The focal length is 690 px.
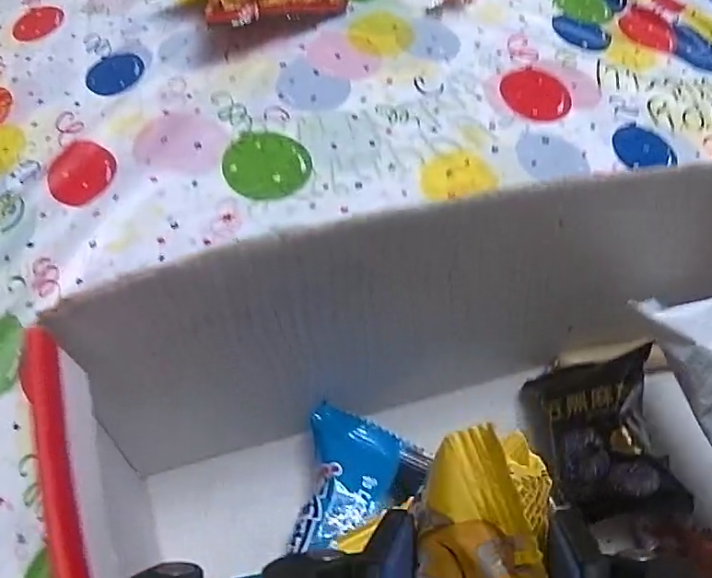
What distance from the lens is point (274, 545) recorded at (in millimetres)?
241

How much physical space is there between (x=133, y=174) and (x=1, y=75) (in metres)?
0.164

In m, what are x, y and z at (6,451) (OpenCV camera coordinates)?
(-0.151, 0.063, 0.258)

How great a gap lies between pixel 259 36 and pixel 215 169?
12.3 cm

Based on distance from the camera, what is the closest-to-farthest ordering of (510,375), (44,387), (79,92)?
(44,387)
(510,375)
(79,92)

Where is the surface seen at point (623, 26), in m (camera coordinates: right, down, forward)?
(0.186, -0.198, 0.450)

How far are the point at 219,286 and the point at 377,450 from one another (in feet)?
0.293

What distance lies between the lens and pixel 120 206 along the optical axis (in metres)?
0.335

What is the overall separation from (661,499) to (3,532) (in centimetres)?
25.4

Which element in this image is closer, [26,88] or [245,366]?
[245,366]

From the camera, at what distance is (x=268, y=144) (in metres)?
0.362

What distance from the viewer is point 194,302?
0.625 ft

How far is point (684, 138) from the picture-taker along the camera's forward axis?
0.378 m

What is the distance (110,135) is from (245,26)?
12.4 centimetres

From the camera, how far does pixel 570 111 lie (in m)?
0.387

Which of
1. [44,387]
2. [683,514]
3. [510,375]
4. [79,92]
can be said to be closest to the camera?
[44,387]

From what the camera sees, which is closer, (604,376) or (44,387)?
(44,387)

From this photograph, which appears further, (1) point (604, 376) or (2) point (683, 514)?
(1) point (604, 376)

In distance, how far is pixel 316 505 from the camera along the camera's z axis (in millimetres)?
216

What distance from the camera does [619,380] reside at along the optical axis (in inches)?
9.38

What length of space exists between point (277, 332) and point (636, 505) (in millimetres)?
138

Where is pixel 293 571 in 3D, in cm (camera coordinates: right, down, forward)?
(-1.1, 4.2, 9.7)

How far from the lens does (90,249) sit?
31.9 centimetres
